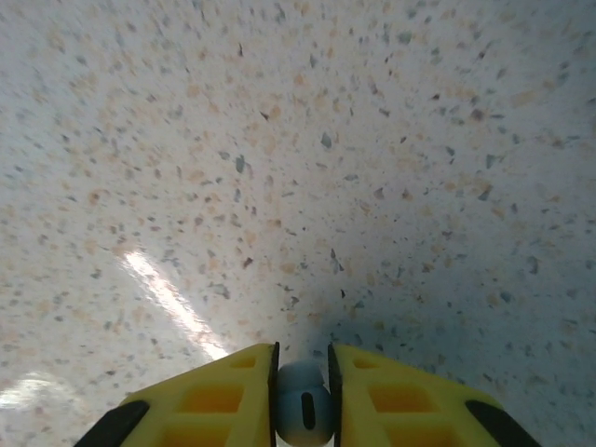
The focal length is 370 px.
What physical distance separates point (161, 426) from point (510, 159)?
0.323 feet

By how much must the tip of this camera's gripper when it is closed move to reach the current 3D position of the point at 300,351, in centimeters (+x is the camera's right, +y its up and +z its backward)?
(-0.1, -0.1, -1.2)

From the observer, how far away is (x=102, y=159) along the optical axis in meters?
0.119

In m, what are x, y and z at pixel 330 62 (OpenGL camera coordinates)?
(0.009, 0.047, -0.104)

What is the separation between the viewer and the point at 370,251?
10.2cm

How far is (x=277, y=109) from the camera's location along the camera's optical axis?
0.351 feet

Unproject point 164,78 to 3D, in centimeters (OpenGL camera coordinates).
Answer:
(-4.3, 4.7, -11.4)

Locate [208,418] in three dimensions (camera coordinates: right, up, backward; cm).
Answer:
(-1.5, -3.1, -5.8)

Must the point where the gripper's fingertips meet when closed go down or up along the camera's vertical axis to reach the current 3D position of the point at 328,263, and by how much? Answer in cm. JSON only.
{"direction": "up", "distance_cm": 2.4}

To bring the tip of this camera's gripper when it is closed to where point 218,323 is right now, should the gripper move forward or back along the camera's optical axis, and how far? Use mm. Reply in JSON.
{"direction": "forward", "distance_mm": 18}

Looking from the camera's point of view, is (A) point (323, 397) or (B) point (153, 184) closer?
(A) point (323, 397)

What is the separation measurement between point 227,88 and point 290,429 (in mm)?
94

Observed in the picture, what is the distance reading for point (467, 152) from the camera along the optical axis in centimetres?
9.6

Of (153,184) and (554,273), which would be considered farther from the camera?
(153,184)

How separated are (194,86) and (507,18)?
9.0 cm

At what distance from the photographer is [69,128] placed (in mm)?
121

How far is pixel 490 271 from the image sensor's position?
95 mm

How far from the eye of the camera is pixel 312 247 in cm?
10.5

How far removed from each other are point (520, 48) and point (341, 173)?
0.056m

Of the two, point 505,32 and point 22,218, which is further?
point 22,218

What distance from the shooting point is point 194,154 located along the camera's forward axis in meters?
0.112

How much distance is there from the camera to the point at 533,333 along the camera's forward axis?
0.093 m

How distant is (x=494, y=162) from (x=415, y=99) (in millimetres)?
27

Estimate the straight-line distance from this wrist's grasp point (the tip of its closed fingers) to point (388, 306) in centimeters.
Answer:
2.8
